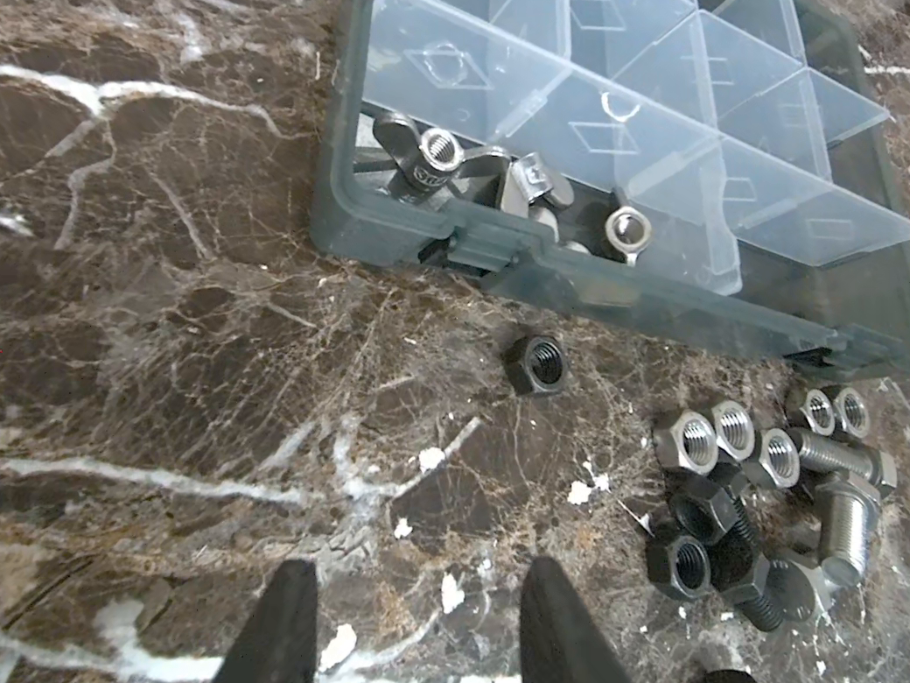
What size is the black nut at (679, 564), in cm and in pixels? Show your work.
Physical size ≈ 2.6 cm
Edge pixels: (648, 542), (707, 585)
Size in pixels = sqrt((707 - 648)^2 + (585 - 542)^2) = 73 px
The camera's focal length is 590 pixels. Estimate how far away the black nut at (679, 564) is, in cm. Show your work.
Depth = focal length * physical size / size in pixels = 590 * 2.6 / 73 = 21.0 cm
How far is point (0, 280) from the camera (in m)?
0.16
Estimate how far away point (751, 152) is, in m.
0.24
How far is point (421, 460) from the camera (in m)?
0.20
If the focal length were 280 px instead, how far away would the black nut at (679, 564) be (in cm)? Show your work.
Depth = focal length * physical size / size in pixels = 280 * 2.6 / 73 = 10.0 cm
